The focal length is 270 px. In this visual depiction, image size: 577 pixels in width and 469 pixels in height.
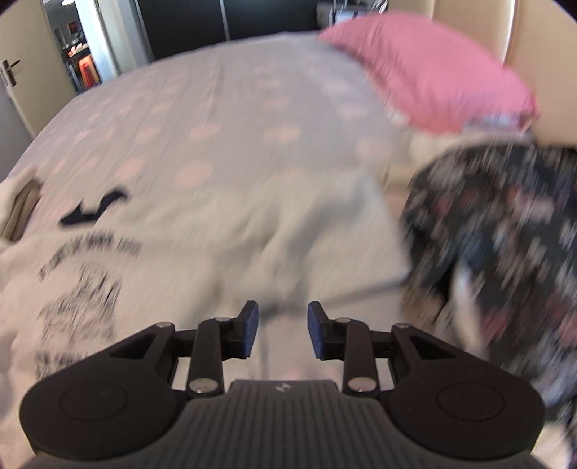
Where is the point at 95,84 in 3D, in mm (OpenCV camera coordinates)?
(-2634, -2219, 2549)

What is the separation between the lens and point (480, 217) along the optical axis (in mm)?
207

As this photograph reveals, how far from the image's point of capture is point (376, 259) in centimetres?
31.0

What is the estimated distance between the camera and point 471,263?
0.211 meters

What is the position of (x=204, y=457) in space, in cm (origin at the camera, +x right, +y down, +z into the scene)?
(-1.4, 3.8, 3.6)

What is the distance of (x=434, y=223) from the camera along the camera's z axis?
25.0 centimetres

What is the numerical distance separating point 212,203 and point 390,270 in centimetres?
25.0

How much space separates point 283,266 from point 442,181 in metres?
0.206

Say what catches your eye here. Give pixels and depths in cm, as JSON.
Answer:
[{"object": "pink pillow", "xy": [433, 69], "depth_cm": 48.3}, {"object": "dark floral garment", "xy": [505, 231], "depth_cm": 18.4}]

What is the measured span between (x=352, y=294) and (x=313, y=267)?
0.180ft

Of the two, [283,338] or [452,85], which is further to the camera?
[452,85]

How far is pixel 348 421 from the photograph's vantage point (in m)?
0.045

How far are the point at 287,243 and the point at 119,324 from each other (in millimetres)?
236

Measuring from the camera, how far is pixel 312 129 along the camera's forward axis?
50.6 centimetres

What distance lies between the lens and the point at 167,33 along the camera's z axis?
156.6 cm

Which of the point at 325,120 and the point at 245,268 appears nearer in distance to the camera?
the point at 245,268

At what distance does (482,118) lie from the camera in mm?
491

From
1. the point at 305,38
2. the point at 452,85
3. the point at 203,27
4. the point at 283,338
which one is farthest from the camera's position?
the point at 203,27
